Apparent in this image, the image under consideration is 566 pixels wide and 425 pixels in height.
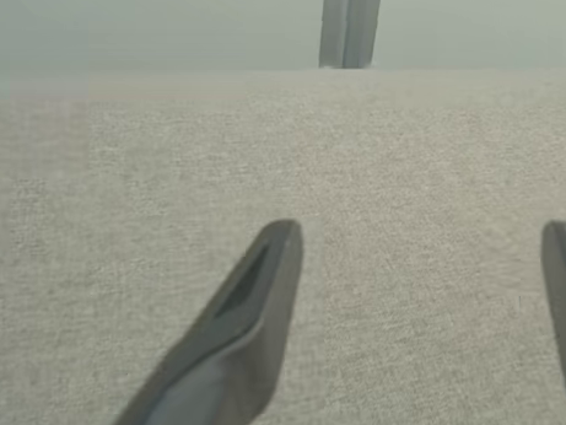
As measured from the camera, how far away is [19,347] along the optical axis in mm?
218

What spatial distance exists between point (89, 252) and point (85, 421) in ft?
0.257

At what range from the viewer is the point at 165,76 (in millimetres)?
423

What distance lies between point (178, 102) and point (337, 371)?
21.9cm

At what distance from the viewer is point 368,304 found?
0.234 metres

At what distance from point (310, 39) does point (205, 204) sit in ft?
1.636

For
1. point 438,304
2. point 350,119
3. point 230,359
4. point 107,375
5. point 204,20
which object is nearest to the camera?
point 230,359

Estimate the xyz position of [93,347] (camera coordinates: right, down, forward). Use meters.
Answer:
(-0.062, 0.045, 0.218)

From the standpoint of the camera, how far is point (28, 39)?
0.672 metres

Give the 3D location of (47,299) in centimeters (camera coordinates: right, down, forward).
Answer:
(-8.2, 3.1, 23.5)

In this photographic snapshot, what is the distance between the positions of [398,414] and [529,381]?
0.169 ft

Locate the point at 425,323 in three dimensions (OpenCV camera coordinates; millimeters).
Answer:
(55, 42, 225)

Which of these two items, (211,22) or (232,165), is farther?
(211,22)

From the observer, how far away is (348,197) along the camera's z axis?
0.290 m

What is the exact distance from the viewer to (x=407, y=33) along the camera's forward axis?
759 mm

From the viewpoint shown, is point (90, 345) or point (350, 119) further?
point (350, 119)

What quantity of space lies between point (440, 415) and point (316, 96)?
245 mm

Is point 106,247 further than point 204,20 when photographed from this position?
No

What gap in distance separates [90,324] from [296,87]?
0.233 meters

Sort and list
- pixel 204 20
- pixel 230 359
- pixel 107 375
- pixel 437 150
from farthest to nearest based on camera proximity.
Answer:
1. pixel 204 20
2. pixel 437 150
3. pixel 107 375
4. pixel 230 359

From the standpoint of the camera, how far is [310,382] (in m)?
0.206

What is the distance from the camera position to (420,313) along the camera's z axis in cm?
22.9

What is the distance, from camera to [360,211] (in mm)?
280
